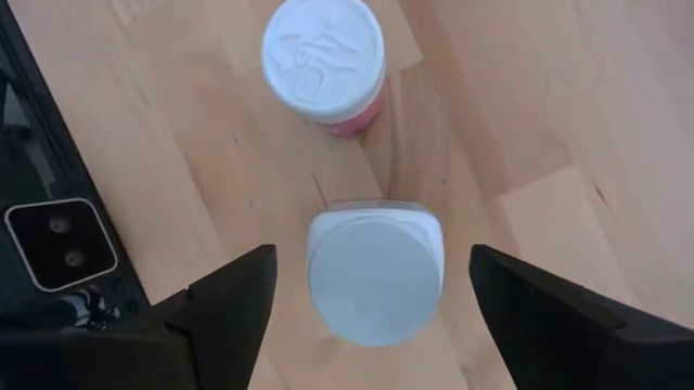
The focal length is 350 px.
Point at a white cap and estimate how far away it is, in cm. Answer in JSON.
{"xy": [323, 63], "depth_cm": 10.6}
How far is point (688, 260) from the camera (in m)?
0.172
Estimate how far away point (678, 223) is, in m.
0.171
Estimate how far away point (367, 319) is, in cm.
10.5
